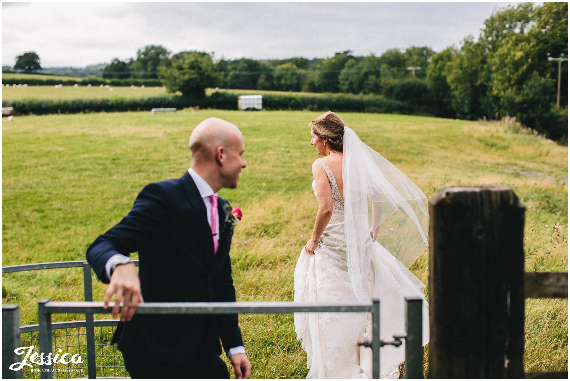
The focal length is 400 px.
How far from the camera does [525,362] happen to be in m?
3.93

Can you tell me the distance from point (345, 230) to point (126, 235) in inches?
100

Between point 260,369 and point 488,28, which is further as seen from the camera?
point 488,28

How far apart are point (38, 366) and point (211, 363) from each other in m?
2.72

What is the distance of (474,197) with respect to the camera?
1595 mm

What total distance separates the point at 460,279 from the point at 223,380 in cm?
113

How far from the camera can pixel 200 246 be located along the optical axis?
6.84ft

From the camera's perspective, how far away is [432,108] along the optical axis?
6919cm

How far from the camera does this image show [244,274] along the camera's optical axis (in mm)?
6512

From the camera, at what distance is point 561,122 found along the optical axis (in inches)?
1687

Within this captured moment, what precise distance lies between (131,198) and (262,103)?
4542 cm

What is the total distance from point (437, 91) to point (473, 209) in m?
77.3

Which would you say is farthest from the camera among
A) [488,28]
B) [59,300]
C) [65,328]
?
[488,28]

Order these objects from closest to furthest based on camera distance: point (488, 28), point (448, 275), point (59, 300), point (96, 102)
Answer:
point (448, 275) < point (59, 300) < point (96, 102) < point (488, 28)

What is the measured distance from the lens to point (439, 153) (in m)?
22.8

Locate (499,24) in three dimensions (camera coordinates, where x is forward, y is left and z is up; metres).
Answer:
(57.38, -30.79, 23.78)

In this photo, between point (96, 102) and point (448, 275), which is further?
point (96, 102)

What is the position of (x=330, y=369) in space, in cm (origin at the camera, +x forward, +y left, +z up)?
(387, -44, -173)

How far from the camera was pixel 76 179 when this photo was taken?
16.0m

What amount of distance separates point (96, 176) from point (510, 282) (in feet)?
56.0

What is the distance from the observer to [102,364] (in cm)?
407

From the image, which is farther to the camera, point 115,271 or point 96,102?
point 96,102

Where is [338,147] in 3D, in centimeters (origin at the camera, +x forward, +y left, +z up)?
(427, -57, 46)
